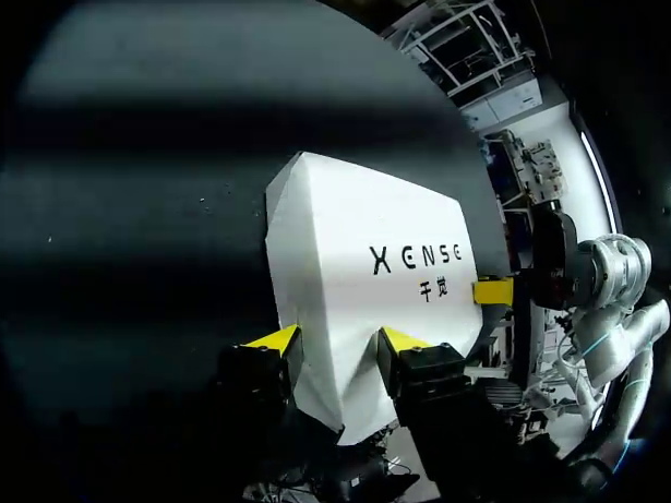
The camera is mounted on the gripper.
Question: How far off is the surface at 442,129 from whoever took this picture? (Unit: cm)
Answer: 38.5

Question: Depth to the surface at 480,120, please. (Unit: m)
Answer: 3.065

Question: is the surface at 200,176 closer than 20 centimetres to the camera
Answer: yes

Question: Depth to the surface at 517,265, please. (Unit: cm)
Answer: 326.1

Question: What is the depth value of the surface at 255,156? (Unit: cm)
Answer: 13.4

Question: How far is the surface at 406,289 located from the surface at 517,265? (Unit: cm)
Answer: 455.0

